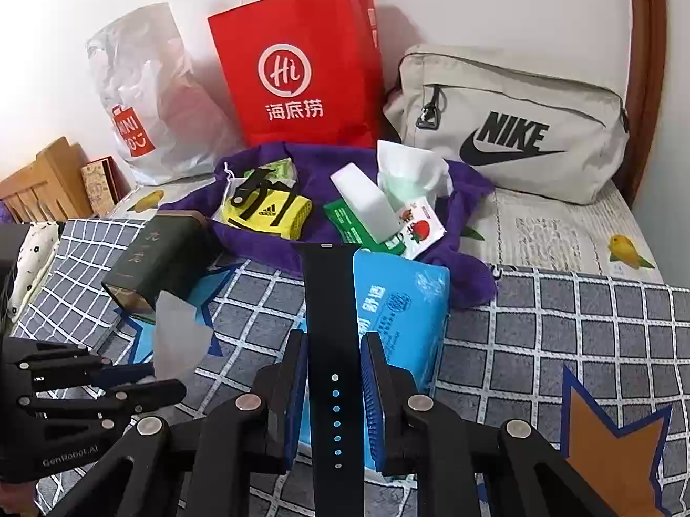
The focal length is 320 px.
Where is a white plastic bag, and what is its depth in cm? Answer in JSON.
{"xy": [171, 132], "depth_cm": 44.6}
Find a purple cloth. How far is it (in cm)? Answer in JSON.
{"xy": [472, 283], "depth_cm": 26.7}
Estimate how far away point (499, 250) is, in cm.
31.3
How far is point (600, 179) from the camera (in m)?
0.319
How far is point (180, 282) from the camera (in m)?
0.313
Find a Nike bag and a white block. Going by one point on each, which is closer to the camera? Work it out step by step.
Nike bag: at (538, 132), depth ~ 32.1 cm
White block: at (367, 200), depth ~ 28.9 cm
Comparison: 28.9 < 32.1
Closer: white block
